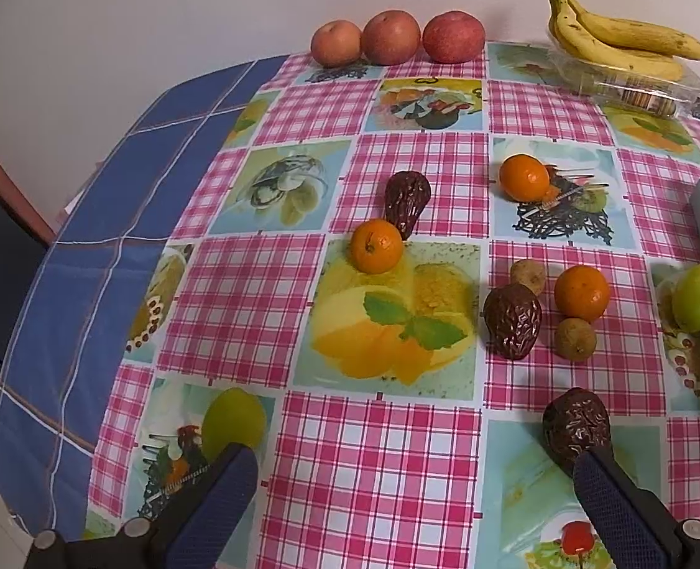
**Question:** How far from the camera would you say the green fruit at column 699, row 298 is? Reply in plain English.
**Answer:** In camera coordinates, the green fruit at column 699, row 298 has a depth of 0.167 m.

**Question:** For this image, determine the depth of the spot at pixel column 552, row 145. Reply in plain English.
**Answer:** The camera sees the spot at pixel column 552, row 145 at a depth of 0.295 m.

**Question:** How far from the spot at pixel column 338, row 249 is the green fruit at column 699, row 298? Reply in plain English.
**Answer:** The straight-line distance between the green fruit at column 699, row 298 and the spot at pixel column 338, row 249 is 0.258 m.

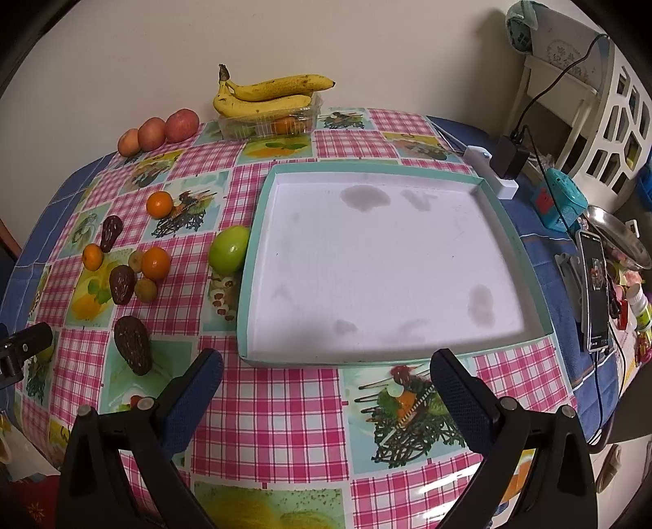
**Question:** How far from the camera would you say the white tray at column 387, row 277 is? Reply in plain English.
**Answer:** In camera coordinates, the white tray at column 387, row 277 has a depth of 0.231 m.

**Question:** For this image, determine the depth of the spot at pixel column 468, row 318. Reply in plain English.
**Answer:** The camera sees the spot at pixel column 468, row 318 at a depth of 0.209 m.

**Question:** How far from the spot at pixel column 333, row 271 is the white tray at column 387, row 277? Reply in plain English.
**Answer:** The straight-line distance between the white tray at column 387, row 277 and the spot at pixel column 333, row 271 is 0.051 m.

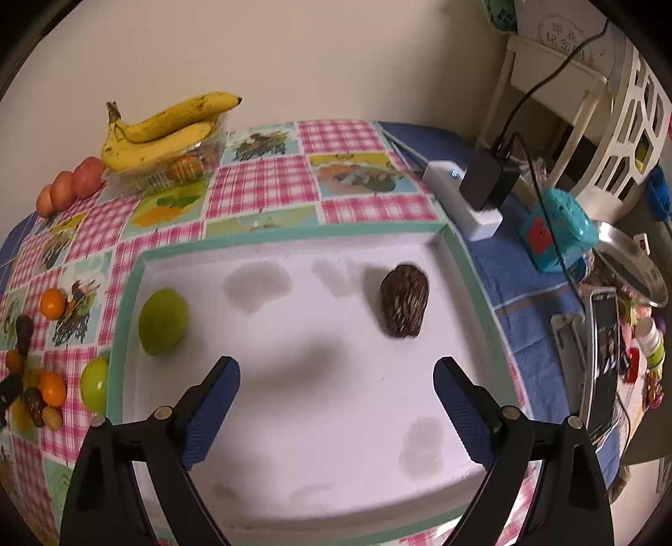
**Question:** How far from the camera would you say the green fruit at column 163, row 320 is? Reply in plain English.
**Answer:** In camera coordinates, the green fruit at column 163, row 320 has a depth of 0.152 m.

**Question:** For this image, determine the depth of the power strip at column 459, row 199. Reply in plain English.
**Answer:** The camera sees the power strip at column 459, row 199 at a depth of 0.255 m.

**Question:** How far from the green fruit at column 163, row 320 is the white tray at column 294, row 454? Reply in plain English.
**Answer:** The straight-line distance between the white tray at column 294, row 454 and the green fruit at column 163, row 320 is 0.129 m.

